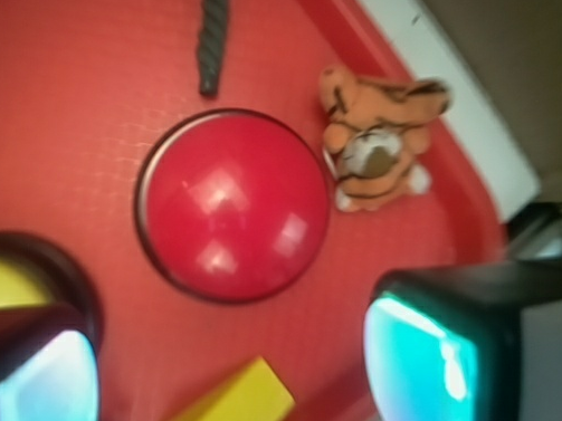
(1) The spot at <258, 172> is how far from the camera in centimeters? Tell me briefly.
Solution: The distance from the camera to the spot at <258, 172> is 13.8 centimeters.
(2) The spot at <229, 208> is how far from the camera in centimeters? Tell me briefly.
Solution: The distance from the camera to the spot at <229, 208> is 13.5 centimeters.
(3) The spot at <60, 84> is how far from the camera in centimeters? Tell me briefly.
Solution: The distance from the camera to the spot at <60, 84> is 15.7 centimeters.
